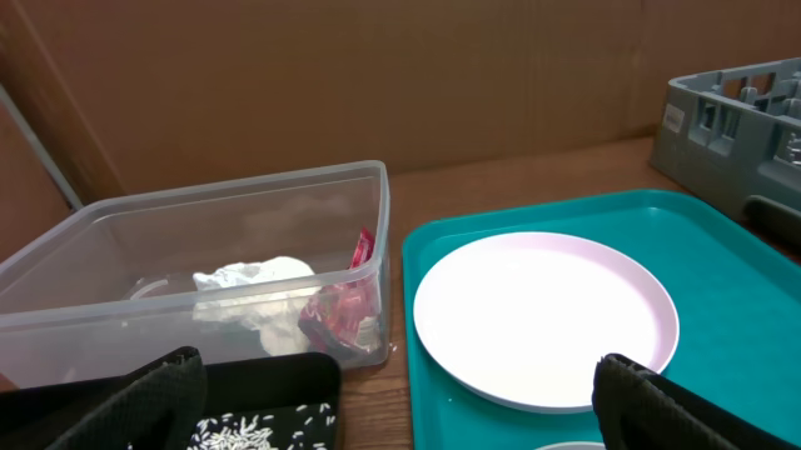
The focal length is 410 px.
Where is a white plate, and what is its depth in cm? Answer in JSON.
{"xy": [538, 300], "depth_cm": 33.1}
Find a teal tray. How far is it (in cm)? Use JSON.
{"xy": [730, 280], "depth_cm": 32.4}
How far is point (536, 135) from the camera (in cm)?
59.2
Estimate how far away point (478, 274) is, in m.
0.364
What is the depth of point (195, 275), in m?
0.377
